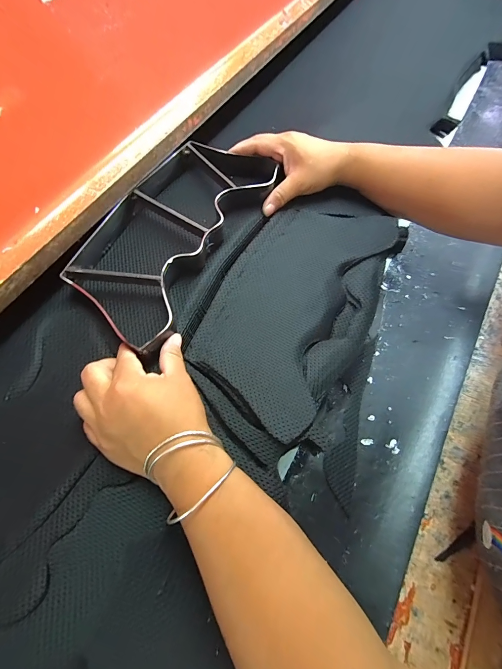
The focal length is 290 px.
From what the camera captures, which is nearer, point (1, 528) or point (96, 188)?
point (1, 528)

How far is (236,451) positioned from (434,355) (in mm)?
281

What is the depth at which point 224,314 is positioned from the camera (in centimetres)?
32.8

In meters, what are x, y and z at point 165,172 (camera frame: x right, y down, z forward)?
(-0.109, -0.207, 0.374)

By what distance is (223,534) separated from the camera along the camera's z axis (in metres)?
0.205

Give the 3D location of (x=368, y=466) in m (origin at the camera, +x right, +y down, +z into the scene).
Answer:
(0.131, 0.146, 0.325)

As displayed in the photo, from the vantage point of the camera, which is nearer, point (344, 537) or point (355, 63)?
point (344, 537)

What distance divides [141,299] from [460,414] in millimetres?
389

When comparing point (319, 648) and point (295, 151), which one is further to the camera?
point (295, 151)

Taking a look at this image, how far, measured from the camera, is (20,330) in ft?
1.009

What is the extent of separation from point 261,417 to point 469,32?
0.966 meters

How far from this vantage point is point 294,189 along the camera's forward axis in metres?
0.371

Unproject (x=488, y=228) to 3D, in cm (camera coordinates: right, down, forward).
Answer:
(26.9, -12.0, 33.2)

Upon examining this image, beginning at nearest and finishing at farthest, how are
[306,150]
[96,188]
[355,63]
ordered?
[96,188]
[306,150]
[355,63]

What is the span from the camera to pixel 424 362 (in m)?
0.374

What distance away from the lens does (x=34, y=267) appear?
0.283 m

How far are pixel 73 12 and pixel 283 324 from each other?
1.032 feet

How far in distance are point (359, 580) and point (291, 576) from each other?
5.37 inches

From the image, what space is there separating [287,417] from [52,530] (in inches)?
8.50

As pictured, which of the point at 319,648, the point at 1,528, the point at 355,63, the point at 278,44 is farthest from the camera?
the point at 355,63

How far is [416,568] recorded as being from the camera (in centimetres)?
27.8

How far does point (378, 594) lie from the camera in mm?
273

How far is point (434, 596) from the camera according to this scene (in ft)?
0.881
